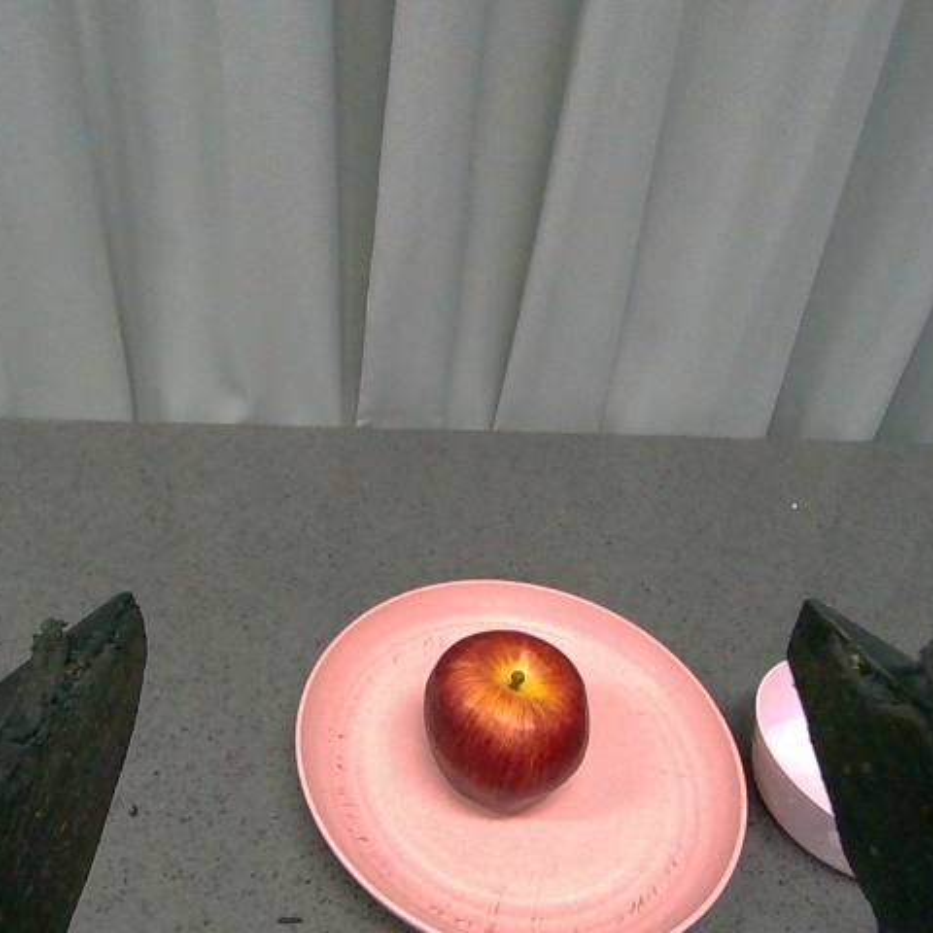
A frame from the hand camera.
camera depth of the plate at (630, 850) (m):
0.368
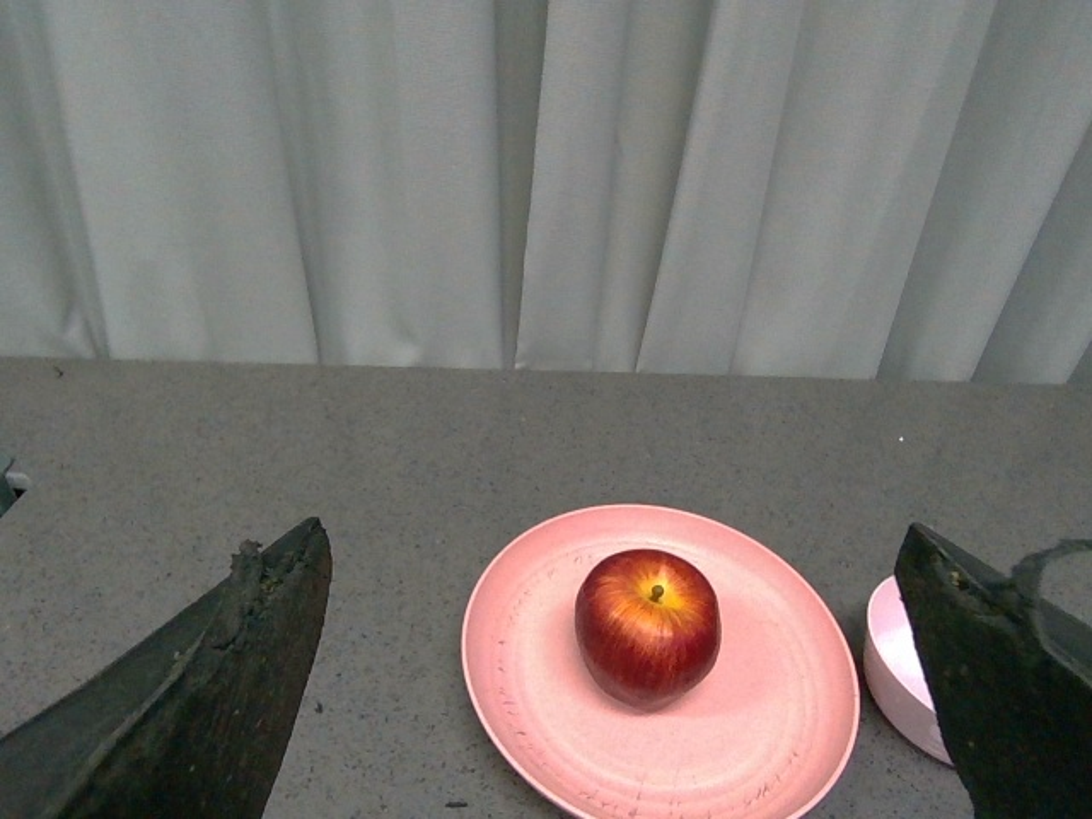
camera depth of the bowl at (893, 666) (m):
0.406
